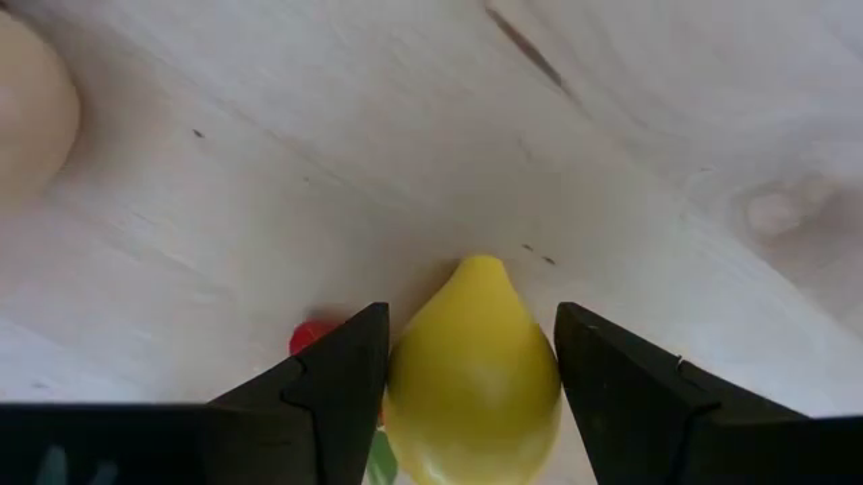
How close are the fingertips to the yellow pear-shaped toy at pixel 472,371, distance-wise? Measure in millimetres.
17
